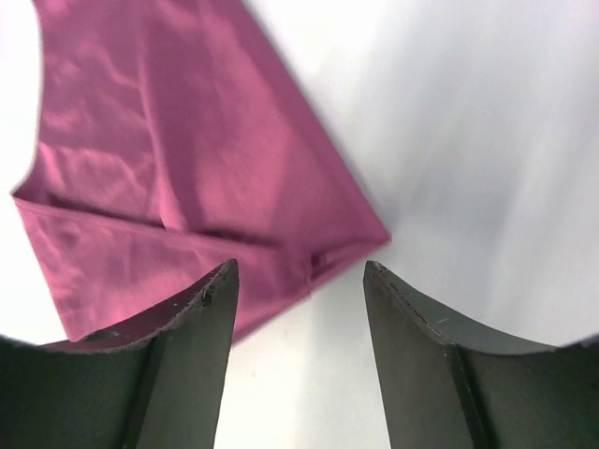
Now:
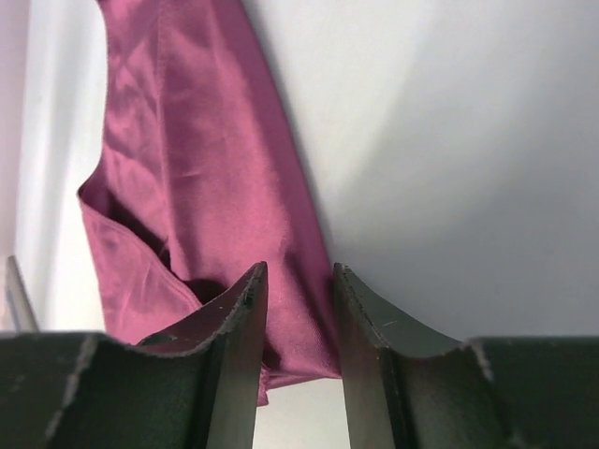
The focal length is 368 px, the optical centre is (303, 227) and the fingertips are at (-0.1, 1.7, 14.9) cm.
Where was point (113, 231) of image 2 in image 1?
[71, 222]
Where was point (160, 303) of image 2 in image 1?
[155, 266]
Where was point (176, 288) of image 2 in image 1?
[177, 242]
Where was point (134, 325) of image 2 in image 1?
[115, 304]
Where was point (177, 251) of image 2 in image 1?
[176, 207]
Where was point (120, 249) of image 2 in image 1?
[81, 238]
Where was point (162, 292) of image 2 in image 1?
[157, 253]
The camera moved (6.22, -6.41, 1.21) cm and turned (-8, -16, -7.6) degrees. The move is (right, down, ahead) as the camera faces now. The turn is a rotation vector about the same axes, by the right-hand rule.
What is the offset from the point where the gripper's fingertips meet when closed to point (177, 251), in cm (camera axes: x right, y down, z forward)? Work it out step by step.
In image 1: (176, 207)
Lens distortion: small
Without the rotation = (176, 207) rotated by (8, 16, 7.6) degrees = (289, 147)
Parallax in x = 289 − 177 = 112 px
Pixels from centre = 289 − 303 = -14 px
Depth = (focal length × move right − pixels from centre × move ahead) ÷ parallax = (368 × 6.22 − (-14) × 1.21) ÷ 112 = (2288.96 − (-16.94)) ÷ 112 = 2305.9 ÷ 112 = 20.6 cm
Right of the camera = (x − centre x) × depth ÷ focal length = (177 − 303) × 20.6 ÷ 368 = -7.1 cm
Down from the camera = (y − centre y) × depth ÷ focal length = (251 − 227) × 20.6 ÷ 368 = 1.3 cm
From the fingertips = (right, down, depth) − fingertips = (-7.1, 1.3, 20.6) − (-0.1, 1.7, 14.9) = (-7.0, -0.4, 5.7) cm
Would closing now pinch that exact spot? no
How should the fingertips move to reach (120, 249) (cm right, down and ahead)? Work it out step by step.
In image 1: (81, 238)
Lens distortion: small
Without the rotation = (81, 238) rotated by (8, 16, 7.6) degrees = (206, 168)
Parallax in x = 206 − 120 = 86 px
Pixels from centre = 206 − 303 = -97 px
Depth = (focal length × move right − pixels from centre × move ahead) ÷ parallax = (368 × 6.22 − (-97) × 1.21) ÷ 86 = (2288.96 − (-117.37)) ÷ 86 = 2406.33 ÷ 86 = 28.0 cm
Right of the camera ≈ -14.1 cm
Down from the camera ≈ 1.7 cm
From the fingertips = (right, down, depth) − fingertips = (-14.1, 1.7, 28.0) − (-0.1, 1.7, 14.9) = (-14.0, 0.0, 13.1) cm
Would closing now pinch that exact spot? no
